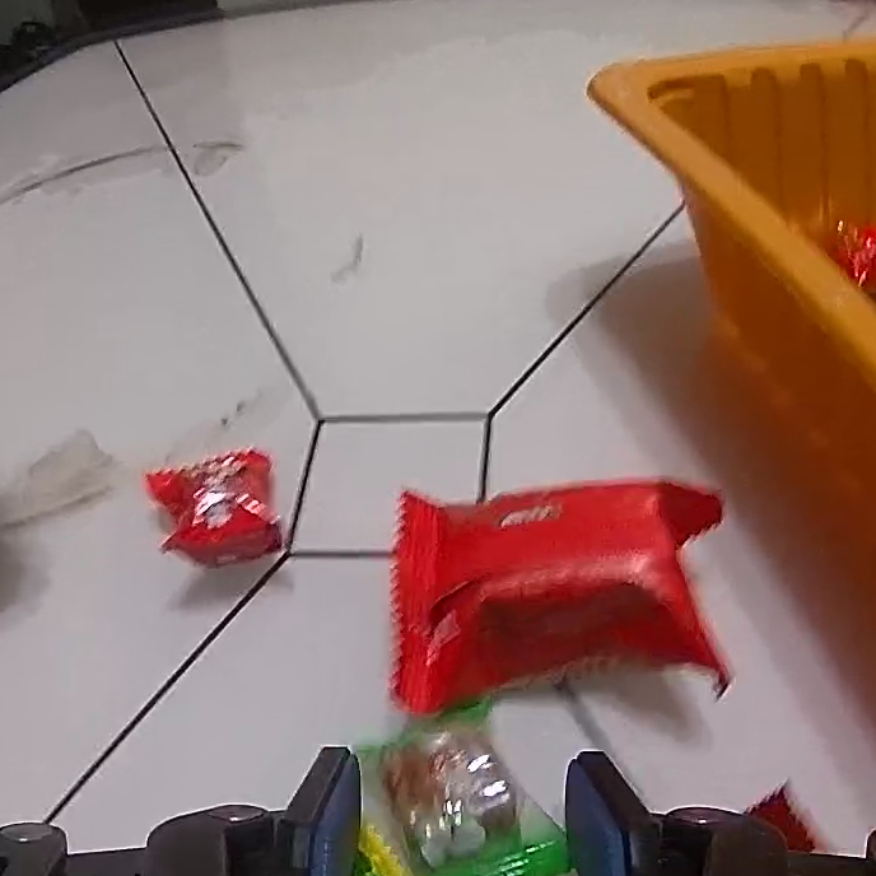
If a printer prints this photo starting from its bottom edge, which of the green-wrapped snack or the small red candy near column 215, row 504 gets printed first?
the green-wrapped snack
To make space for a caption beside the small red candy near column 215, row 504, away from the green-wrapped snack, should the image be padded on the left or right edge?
left
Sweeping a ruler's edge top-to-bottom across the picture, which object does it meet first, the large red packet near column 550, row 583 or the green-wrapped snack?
the large red packet
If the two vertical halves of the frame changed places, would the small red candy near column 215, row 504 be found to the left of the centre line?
no
